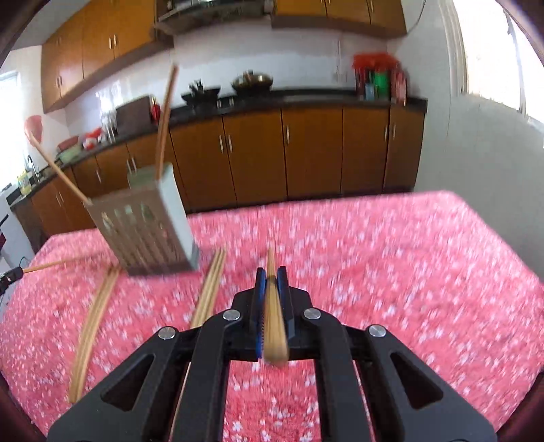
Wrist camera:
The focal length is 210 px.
distance from camera to the spot at pixel (240,276)	276 mm
viewer distance to the spot at pixel (232,170)	1413 mm
front-most of the spot at pixel (244,109), the spot at pixel (421,272)	The spot at pixel (421,272)
which farther the spot at pixel (285,52) vs the spot at pixel (315,247)	The spot at pixel (285,52)
